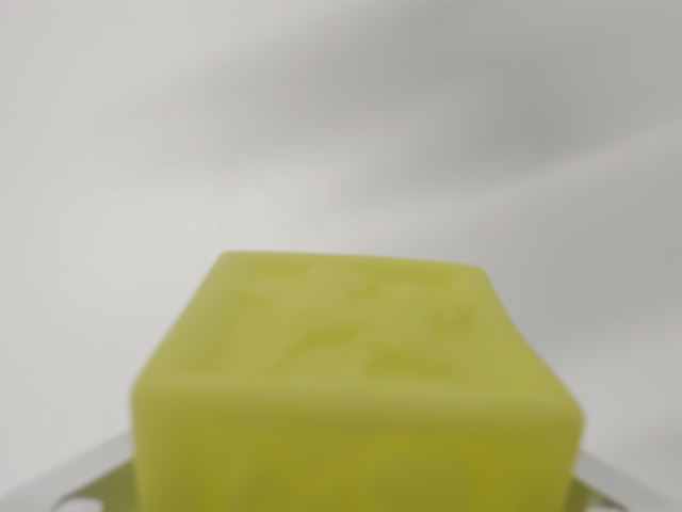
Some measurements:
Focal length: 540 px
Can you see whether the point at x=659, y=70 or the point at x=640, y=479 is farther from the camera?
A. the point at x=640, y=479
B. the point at x=659, y=70

A

